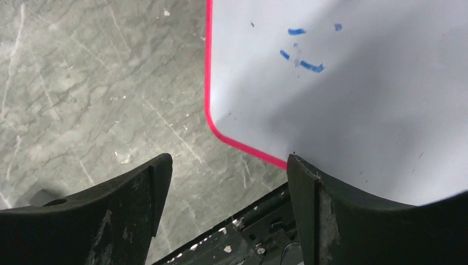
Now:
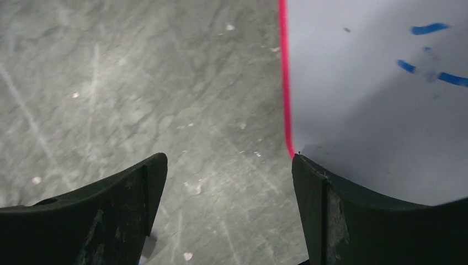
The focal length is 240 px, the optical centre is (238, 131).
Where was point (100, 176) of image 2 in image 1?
[17, 144]
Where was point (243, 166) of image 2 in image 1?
[172, 138]
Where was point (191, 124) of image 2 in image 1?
[124, 96]
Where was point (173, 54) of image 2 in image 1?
[110, 28]
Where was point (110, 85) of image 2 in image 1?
[37, 49]
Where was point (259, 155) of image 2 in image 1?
[186, 128]
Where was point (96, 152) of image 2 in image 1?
[14, 118]
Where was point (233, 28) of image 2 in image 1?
[169, 14]
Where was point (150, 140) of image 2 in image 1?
[80, 109]
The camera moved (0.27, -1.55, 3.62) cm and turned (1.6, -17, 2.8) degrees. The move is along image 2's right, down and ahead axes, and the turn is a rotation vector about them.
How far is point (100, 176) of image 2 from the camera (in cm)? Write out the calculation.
Same point in image 1: (17, 144)
Lens distortion: small
Without the rotation = (17, 144) rotated by (-1.6, 17, -2.8) degrees = (123, 155)
Shift in x = 123 - 100 = 23 px
Pixels from centre = 123 - 238 = -115 px
Depth = (focal length * move right - pixels from centre * move ahead) / shift = (240 * 0.27 - (-115) * 3.62) / 23 = (64.8 - (-416.3)) / 23 = 481.1 / 23 = 20.9 cm
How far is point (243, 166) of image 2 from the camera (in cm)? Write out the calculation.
Same point in image 1: (172, 138)
Lens distortion: small
Without the rotation = (172, 138) rotated by (-1.6, 17, -2.8) degrees = (245, 146)
Shift in y = 146 - 166 = -20 px
Pixels from centre = 146 - 131 = 15 px
Depth = (focal length * move down - pixels from centre * move ahead) / shift = (240 * (-1.55) - 15 * 3.62) / (-20) = (-372 - 54.3) / (-20) = -426.3 / (-20) = 21.3 cm
